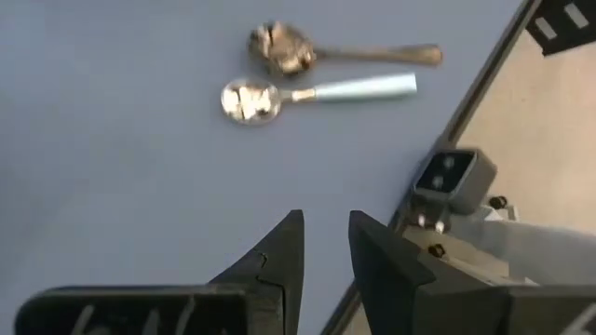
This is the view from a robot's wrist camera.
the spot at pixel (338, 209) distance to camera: 245 millimetres
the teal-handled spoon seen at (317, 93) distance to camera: 228 millimetres
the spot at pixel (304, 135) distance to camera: 233 millimetres
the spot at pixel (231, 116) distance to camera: 215 millimetres
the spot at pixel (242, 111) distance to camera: 212 millimetres
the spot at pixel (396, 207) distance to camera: 260 millimetres
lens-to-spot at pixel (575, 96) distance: 328 millimetres
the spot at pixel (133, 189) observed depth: 201 millimetres
